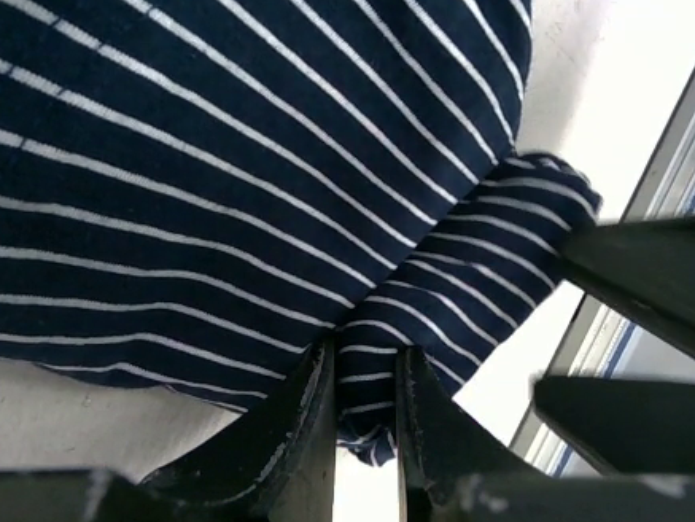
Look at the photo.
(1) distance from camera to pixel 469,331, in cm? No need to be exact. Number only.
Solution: 14
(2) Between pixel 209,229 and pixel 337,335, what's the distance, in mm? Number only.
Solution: 44
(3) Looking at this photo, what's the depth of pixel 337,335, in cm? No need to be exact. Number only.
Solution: 14
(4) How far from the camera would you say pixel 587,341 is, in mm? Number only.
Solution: 320
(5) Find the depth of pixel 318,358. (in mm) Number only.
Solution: 128
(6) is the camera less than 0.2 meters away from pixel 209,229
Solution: Yes
